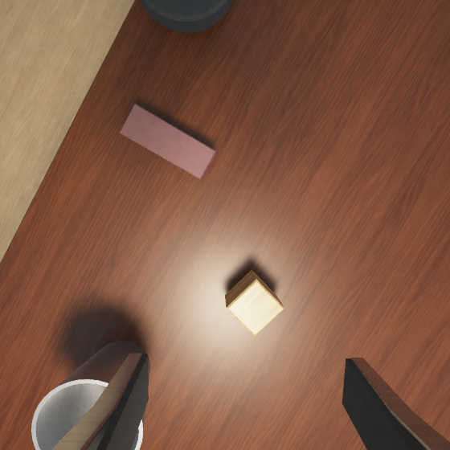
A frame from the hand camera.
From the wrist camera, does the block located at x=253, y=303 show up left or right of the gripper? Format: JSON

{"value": "right"}

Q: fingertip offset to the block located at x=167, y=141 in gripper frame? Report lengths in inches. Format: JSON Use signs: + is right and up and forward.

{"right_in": -2.2, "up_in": 4.2, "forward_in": 6.5}

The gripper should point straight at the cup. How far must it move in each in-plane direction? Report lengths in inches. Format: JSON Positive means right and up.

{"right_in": -5.3, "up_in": -4.6}

